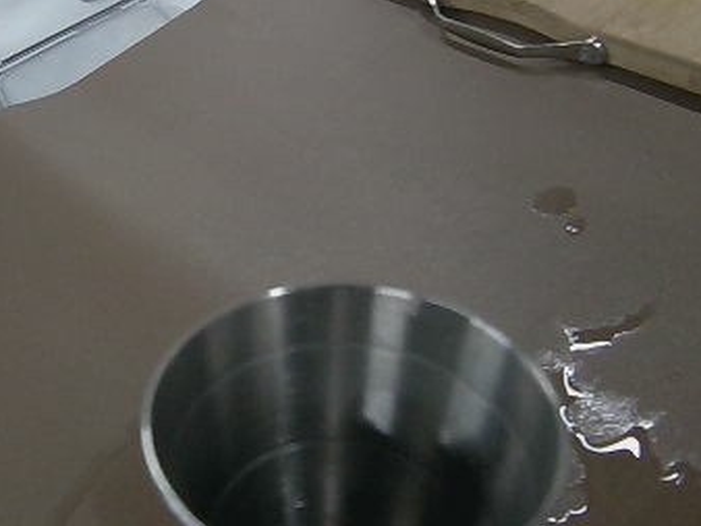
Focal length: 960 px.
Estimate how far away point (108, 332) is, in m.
0.39
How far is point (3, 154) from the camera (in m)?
0.51
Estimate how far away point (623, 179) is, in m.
0.37
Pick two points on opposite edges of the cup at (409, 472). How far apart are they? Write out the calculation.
True size: about 6.4 cm
Edge pixels: (148, 472), (561, 472)
Size in the image = 561 - 148 = 413 px
